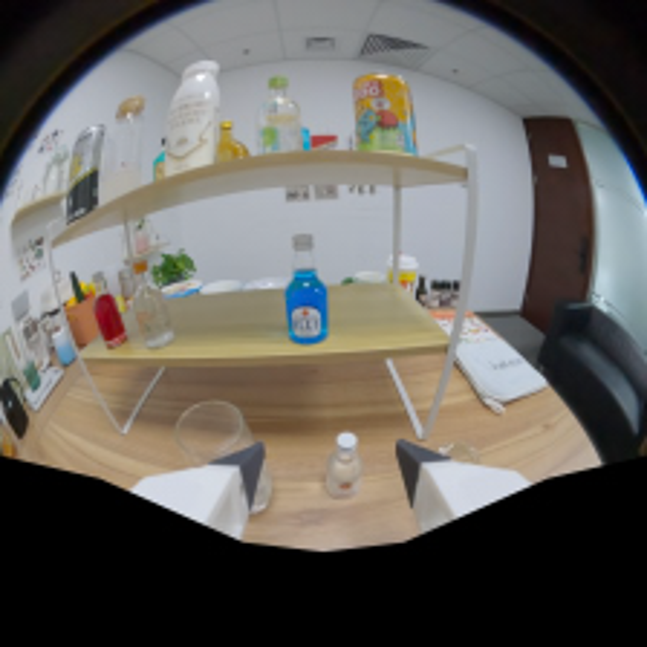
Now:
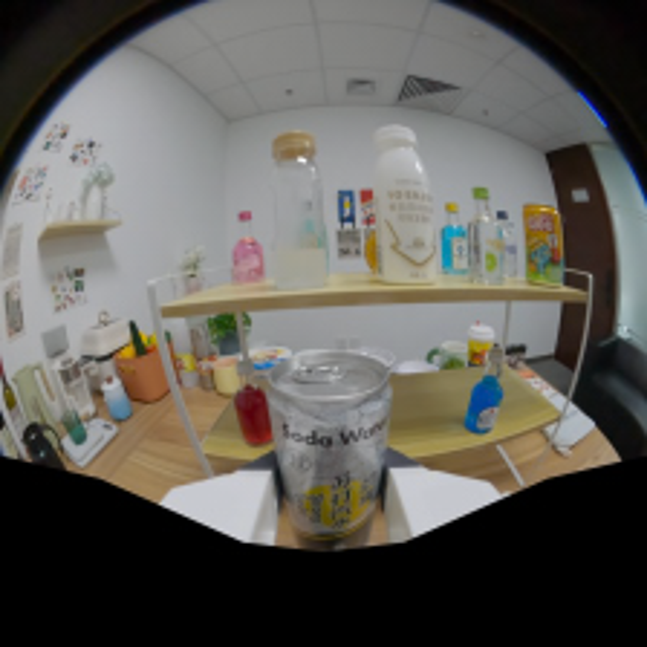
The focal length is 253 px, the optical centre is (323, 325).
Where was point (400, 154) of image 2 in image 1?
[187, 83]
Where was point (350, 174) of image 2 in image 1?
[302, 120]
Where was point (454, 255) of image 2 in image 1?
hidden
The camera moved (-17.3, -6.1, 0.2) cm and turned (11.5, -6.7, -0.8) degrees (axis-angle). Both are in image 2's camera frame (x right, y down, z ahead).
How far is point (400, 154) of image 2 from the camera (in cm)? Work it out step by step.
Same point in image 1: (187, 83)
Lens distortion: too large to triangulate
Depth by eye ≈ 16.8 cm
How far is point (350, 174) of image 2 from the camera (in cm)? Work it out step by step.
Same point in image 1: (302, 120)
Lens distortion: too large to triangulate
Depth by eye ≈ 176.7 cm
